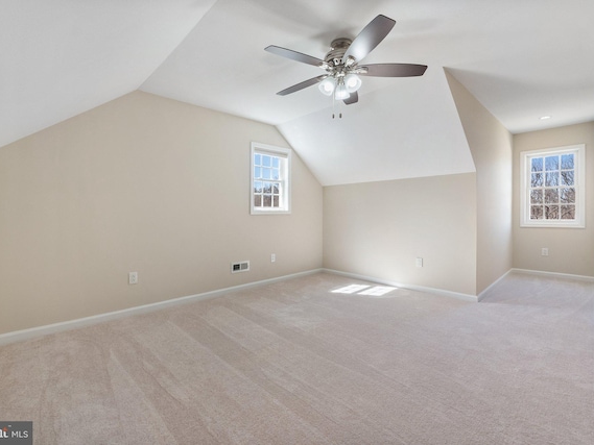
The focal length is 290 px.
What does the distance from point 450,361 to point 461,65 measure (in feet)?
8.88

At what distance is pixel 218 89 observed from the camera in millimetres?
3234

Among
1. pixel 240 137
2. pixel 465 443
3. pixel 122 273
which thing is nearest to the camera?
pixel 465 443

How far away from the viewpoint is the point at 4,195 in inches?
98.6

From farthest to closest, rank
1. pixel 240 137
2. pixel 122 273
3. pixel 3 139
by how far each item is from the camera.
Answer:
pixel 240 137, pixel 122 273, pixel 3 139

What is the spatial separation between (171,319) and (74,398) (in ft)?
4.31

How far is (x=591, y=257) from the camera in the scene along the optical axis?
4.74 meters

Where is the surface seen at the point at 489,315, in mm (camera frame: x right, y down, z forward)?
(2137, 1035, 3227)

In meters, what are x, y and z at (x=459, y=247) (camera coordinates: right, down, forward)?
(2.16, 0.33, 3.84)

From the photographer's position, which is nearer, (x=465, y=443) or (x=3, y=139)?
(x=465, y=443)

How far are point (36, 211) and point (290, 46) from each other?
275 cm

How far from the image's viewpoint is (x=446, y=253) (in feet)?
13.0

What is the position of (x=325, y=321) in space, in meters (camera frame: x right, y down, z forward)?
(0.30, 1.05, 3.05)

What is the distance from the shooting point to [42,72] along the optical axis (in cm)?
163

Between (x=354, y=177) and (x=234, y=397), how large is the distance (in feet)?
12.7

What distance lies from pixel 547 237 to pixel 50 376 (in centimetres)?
695

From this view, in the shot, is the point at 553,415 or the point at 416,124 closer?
the point at 553,415

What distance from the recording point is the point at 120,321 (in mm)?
3008

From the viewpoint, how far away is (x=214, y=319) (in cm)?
310

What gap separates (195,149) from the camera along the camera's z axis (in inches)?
147

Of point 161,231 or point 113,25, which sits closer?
point 113,25

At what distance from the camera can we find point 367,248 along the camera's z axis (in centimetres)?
484

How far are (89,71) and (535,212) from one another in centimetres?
676
